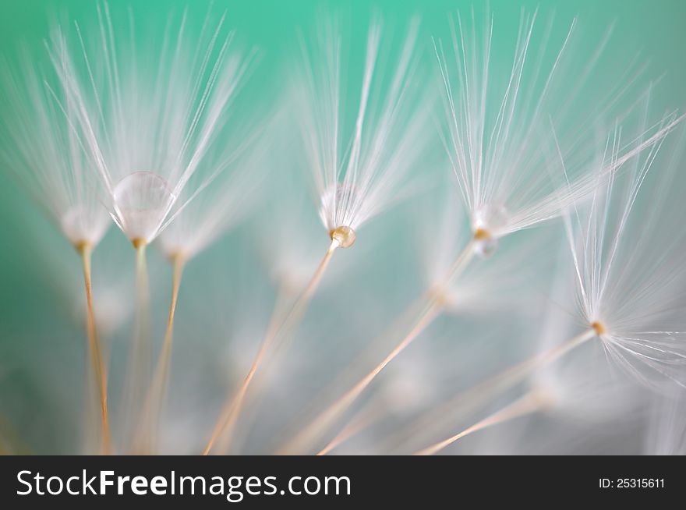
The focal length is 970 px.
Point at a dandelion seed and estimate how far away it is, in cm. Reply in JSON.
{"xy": [354, 164], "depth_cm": 2.8}
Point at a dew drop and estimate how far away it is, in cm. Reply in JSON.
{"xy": [142, 204], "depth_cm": 2.4}
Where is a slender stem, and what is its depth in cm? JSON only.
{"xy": [265, 345], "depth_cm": 2.8}
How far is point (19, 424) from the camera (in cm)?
3.2
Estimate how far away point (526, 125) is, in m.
0.03
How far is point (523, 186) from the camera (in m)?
0.03
